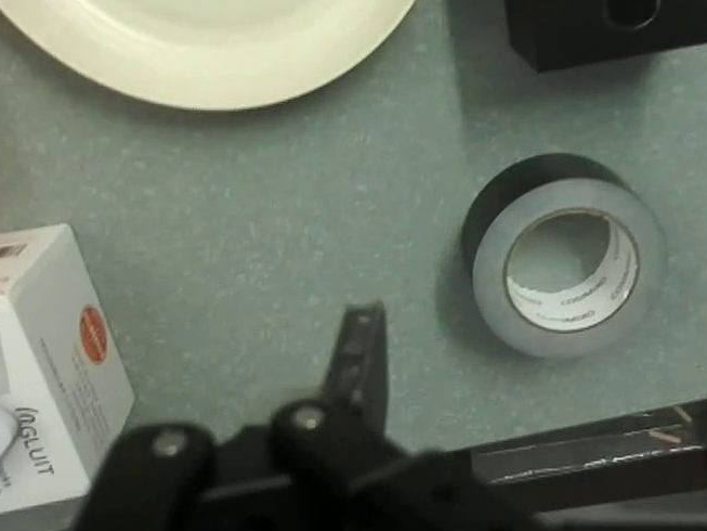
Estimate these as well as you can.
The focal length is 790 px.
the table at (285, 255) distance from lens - 20 inches
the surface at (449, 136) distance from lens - 19 inches
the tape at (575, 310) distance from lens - 19 inches
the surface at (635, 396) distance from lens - 22 inches
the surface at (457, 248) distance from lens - 20 inches
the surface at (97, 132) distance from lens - 19 inches
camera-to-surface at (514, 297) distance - 19 inches
